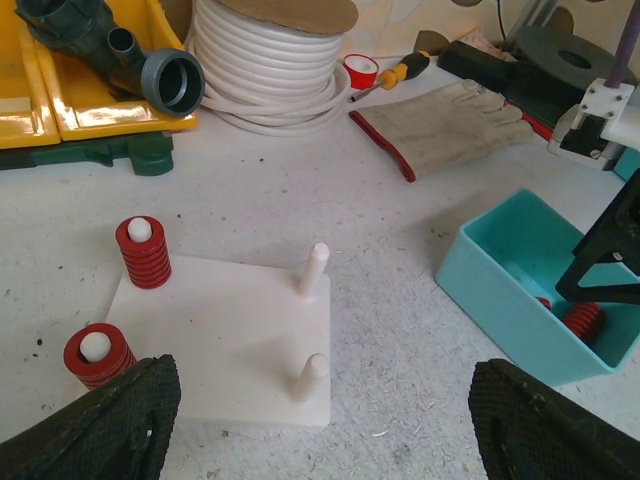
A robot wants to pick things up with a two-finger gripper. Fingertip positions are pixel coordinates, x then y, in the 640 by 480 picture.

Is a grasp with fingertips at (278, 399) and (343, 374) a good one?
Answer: Yes

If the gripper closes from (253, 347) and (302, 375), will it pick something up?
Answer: No

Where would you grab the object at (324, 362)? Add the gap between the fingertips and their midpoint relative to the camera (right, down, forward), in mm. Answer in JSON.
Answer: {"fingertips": [[284, 366], [334, 396]], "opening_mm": 36, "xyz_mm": [-11, 84, 242]}

